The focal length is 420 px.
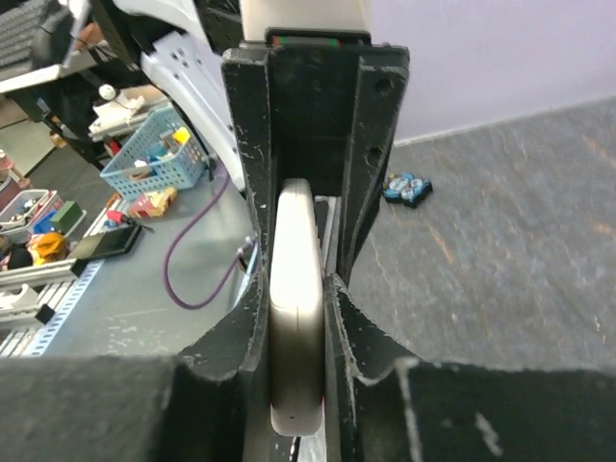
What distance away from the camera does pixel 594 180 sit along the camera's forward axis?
1.734ft

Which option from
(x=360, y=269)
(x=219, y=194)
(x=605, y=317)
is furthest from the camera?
(x=219, y=194)

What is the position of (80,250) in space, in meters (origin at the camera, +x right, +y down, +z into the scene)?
(-0.452, 0.039, 0.816)

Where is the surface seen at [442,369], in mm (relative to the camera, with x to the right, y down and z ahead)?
(11, 11, 34)

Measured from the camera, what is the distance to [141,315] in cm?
64.2

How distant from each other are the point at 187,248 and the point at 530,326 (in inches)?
21.28

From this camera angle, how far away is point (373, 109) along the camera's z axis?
0.19 m

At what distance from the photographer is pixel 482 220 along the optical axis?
544mm

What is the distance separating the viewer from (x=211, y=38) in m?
0.33

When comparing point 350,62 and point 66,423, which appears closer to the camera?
point 66,423

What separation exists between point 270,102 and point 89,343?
596mm

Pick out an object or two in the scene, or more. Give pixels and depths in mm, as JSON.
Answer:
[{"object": "remote", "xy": [295, 328], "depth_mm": 109}]

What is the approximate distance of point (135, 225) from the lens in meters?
0.83

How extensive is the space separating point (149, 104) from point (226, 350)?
4.390 feet

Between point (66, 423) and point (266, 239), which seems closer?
point (66, 423)

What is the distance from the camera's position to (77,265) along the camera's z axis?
78.6 centimetres

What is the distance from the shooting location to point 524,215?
527 mm

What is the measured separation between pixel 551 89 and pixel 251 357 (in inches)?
31.90
